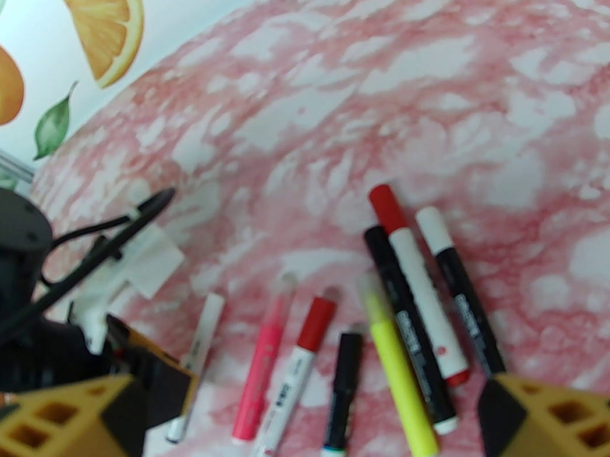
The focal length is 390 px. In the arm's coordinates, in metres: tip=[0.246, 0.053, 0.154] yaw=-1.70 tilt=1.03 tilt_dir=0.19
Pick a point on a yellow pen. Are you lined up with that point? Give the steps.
Yellow pen: at (404, 389)
Going straight down, the gripper lands at: (431, 398)
Offset right in the image ≈ -0.016 m
Offset up in the image ≈ 0.008 m
Image right, in the arm's axes = (cos(yaw), sin(yaw)) = (cos(-1.70), sin(-1.70)) = (-0.129, -0.992)
Image up, in the arm's axes = (-sin(yaw), cos(yaw)) = (0.992, -0.129)
Move = offset right * image right + offset up * image up = -0.016 * (-0.129, -0.992) + 0.008 * (0.992, -0.129) = (0.010, 0.015) m
Target = tip + move = (0.246, 0.053) + (0.010, 0.015) = (0.256, 0.068) m
Length of the move = sqrt(0.010^2 + 0.015^2) = 0.018 m
Lined up (within 0.02 m)? 0.018 < 0.02, so yes
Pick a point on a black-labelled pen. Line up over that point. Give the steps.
Black-labelled pen: at (436, 394)
Going straight down, the gripper lands at: (431, 398)
Offset right in the image ≈ 0.004 m
Offset up in the image ≈ 0.002 m
Image right, in the arm's axes = (cos(yaw), sin(yaw)) = (cos(-1.70), sin(-1.70)) = (-0.129, -0.992)
Image up, in the arm's axes = (-sin(yaw), cos(yaw)) = (0.992, -0.129)
Move = offset right * image right + offset up * image up = 0.004 * (-0.129, -0.992) + 0.002 * (0.992, -0.129) = (0.001, -0.004) m
Target = tip + move = (0.246, 0.053) + (0.001, -0.004) = (0.247, 0.049) m
Length of the move = sqrt(0.001^2 + (-0.004)^2) = 0.004 m
Lined up before the move (within 0.02 m)? 0.004 < 0.02, so yes
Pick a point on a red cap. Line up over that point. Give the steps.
Red cap: at (384, 202)
Going straight down, the gripper lands at: (431, 398)
Offset right in the image ≈ -0.018 m
Offset up in the image ≈ 0.133 m
Image right, in the arm's axes = (cos(yaw), sin(yaw)) = (cos(-1.70), sin(-1.70)) = (-0.129, -0.992)
Image up, in the arm's axes = (-sin(yaw), cos(yaw)) = (0.992, -0.129)
Move = offset right * image right + offset up * image up = -0.018 * (-0.129, -0.992) + 0.133 * (0.992, -0.129) = (0.134, 0.001) m
Target = tip + move = (0.246, 0.053) + (0.134, 0.001) = (0.380, 0.054) m
Length of the move = sqrt(0.134^2 + 0.001^2) = 0.134 m
Lined up before the move (within 0.02 m)? 0.134 >= 0.02, so no
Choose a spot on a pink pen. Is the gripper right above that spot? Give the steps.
Pink pen: at (273, 325)
Going straight down, the gripper lands at: (431, 398)
Offset right in the image ≈ -0.112 m
Offset up in the image ≈ 0.059 m
Image right, in the arm's axes = (cos(yaw), sin(yaw)) = (cos(-1.70), sin(-1.70)) = (-0.129, -0.992)
Image up, in the arm's axes = (-sin(yaw), cos(yaw)) = (0.992, -0.129)
Move = offset right * image right + offset up * image up = -0.112 * (-0.129, -0.992) + 0.059 * (0.992, -0.129) = (0.073, 0.103) m
Target = tip + move = (0.246, 0.053) + (0.073, 0.103) = (0.319, 0.156) m
Length of the move = sqrt(0.073^2 + 0.103^2) = 0.126 m
Lined up (within 0.02 m)? 0.126 >= 0.02, so no
